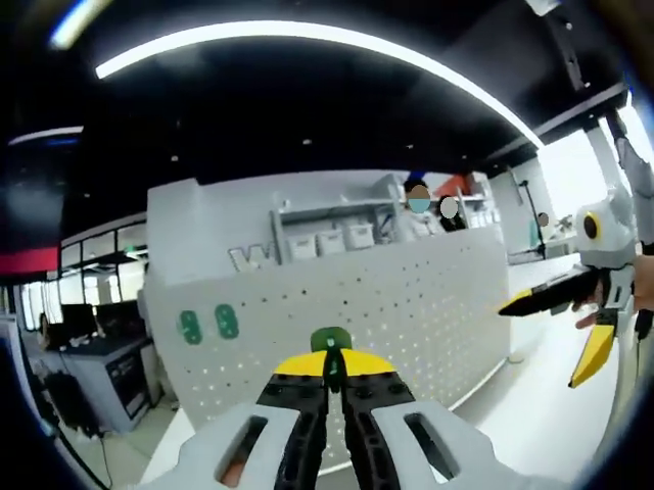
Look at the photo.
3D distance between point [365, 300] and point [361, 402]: 23.9 cm
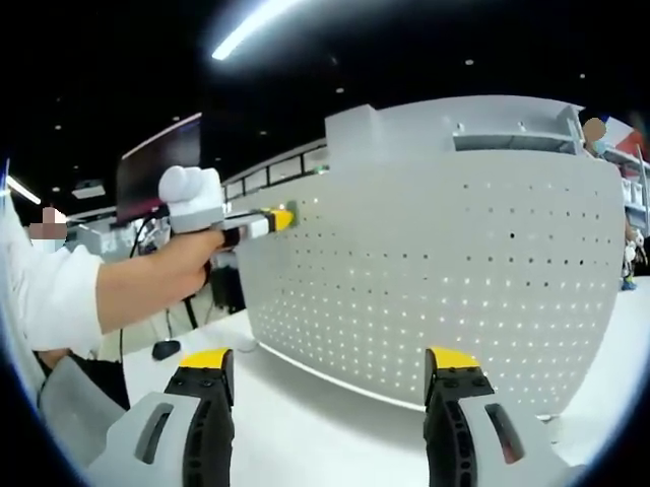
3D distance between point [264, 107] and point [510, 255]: 314.8 cm
